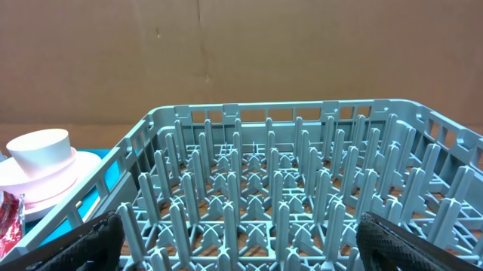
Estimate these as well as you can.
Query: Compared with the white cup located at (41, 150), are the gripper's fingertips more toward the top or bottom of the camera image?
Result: The gripper's fingertips are closer to the bottom edge than the white cup located at (41, 150).
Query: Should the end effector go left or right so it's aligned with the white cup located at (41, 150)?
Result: My answer: left.
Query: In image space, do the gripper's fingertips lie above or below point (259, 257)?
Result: In the picture, the gripper's fingertips are above point (259, 257).
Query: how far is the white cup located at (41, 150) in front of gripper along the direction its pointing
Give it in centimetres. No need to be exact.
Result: About 24 centimeters, forward only.
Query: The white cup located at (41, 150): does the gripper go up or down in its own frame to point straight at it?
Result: You'd move down.
